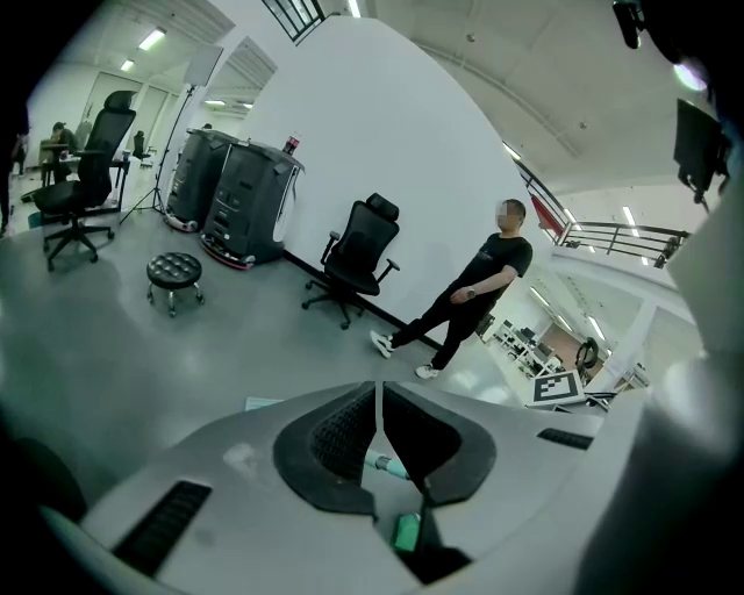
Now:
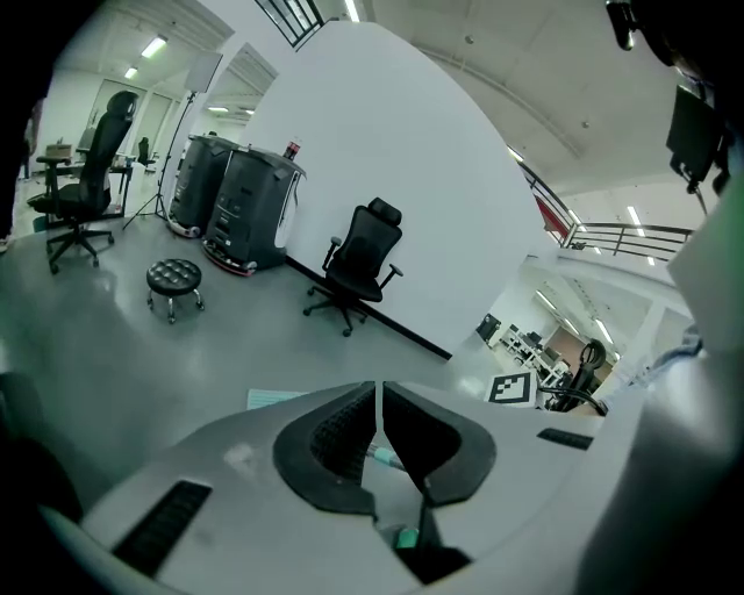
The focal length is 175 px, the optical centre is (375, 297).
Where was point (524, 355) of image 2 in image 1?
[518, 350]
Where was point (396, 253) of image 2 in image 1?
[394, 248]
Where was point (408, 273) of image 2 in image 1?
[405, 267]
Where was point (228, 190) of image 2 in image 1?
[227, 183]
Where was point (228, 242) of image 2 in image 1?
[227, 236]
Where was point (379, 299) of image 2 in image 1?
[376, 292]
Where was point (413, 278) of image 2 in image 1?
[409, 272]
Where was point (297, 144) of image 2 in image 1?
[296, 139]
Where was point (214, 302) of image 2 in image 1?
[213, 296]
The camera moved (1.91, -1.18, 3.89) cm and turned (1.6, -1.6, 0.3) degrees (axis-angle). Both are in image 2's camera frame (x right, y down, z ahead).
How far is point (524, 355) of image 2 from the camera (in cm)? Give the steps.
Same point in image 1: (518, 350)
Lens distortion: too large to triangulate
Depth ≈ 536.5 cm
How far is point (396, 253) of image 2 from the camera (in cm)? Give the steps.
Same point in image 1: (394, 248)
Lens distortion: small
Without the rotation = (394, 248) rotated by (-1.6, 1.6, -0.3) degrees = (399, 253)
Disparity in x = 399 − 396 = 3 px, too small to triangulate
Depth ≈ 183.0 cm
